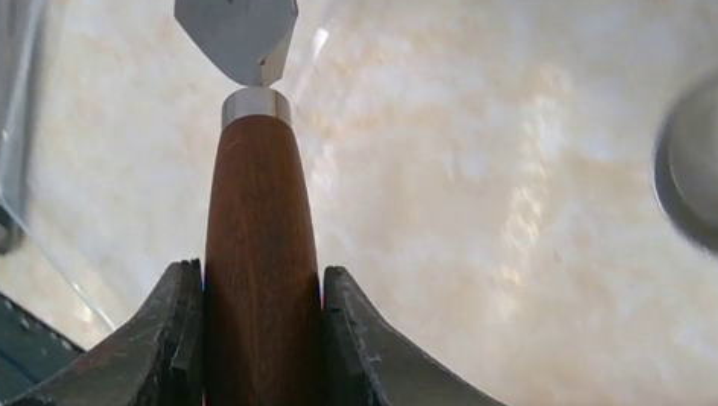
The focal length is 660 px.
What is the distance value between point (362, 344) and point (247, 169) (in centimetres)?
6.2

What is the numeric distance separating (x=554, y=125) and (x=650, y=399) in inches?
4.96

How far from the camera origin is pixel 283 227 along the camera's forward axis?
0.14m

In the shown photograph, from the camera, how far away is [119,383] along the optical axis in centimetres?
8.1

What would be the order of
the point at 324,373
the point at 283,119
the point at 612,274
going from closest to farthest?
the point at 324,373, the point at 283,119, the point at 612,274

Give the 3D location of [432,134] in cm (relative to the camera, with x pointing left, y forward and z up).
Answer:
(-3.5, 33.1, 3.4)

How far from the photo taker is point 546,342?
0.32 m

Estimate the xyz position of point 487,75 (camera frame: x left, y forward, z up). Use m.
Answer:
(-0.058, 0.311, 0.059)

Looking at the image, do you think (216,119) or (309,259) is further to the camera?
(216,119)

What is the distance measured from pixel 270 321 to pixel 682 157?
214 mm

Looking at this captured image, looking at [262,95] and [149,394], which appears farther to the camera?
[262,95]

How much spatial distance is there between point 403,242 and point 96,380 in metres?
0.28

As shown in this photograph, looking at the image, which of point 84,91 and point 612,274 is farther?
point 84,91

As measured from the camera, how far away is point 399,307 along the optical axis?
14.23 inches

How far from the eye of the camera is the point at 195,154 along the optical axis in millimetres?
422

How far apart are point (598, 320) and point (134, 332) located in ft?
0.82

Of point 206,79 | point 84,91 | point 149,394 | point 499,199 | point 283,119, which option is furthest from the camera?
point 84,91

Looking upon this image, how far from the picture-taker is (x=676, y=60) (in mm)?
271

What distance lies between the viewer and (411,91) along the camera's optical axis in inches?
13.10

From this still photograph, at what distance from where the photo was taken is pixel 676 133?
0.904 feet

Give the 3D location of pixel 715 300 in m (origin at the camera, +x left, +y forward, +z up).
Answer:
(-0.142, 0.281, -0.039)

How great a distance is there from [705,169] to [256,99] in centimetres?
19.5

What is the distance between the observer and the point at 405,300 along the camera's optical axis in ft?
1.18
